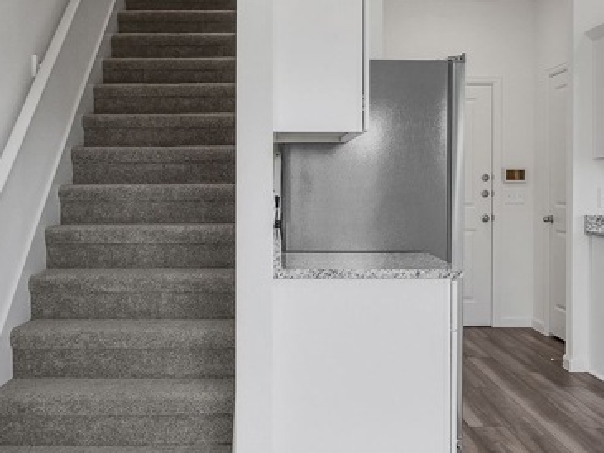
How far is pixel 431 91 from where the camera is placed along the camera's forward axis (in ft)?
12.4

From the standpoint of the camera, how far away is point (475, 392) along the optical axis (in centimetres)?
478

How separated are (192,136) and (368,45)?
5.73ft

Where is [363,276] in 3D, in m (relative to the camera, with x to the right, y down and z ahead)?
(0.20, 0.17, 2.76)

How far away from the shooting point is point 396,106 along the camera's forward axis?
149 inches

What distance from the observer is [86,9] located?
4639 mm

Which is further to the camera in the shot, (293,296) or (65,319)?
(65,319)

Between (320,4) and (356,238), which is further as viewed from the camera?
(356,238)

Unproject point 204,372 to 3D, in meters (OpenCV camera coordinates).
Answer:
(-0.38, 0.56, 3.20)

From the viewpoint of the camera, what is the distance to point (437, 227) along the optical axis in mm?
3790

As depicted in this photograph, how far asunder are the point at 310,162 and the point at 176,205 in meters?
0.72

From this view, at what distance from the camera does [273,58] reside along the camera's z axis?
286 centimetres

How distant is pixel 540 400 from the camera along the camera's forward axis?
4631 millimetres

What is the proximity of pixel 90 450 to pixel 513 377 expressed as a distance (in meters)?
3.03

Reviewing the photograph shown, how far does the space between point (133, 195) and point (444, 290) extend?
1.83 meters

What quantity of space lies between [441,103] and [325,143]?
0.58m

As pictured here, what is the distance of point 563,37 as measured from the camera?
242 inches

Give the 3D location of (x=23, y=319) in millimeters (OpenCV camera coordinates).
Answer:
(-1147, 385, 3419)

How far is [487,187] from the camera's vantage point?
22.9 ft

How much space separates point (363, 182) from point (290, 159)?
0.35 metres

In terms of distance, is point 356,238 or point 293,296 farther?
point 356,238
